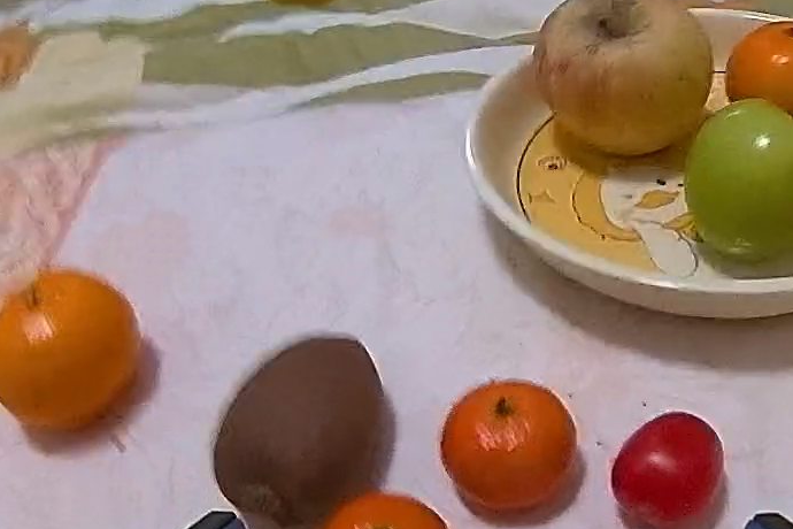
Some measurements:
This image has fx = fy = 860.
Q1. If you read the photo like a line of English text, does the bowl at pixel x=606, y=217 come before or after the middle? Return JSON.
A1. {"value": "after"}

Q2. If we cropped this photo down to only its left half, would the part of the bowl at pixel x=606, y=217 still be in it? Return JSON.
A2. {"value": "no"}

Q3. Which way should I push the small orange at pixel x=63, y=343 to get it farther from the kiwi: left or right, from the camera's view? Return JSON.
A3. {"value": "left"}

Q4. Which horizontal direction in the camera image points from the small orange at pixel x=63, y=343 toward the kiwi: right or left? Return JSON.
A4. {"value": "right"}

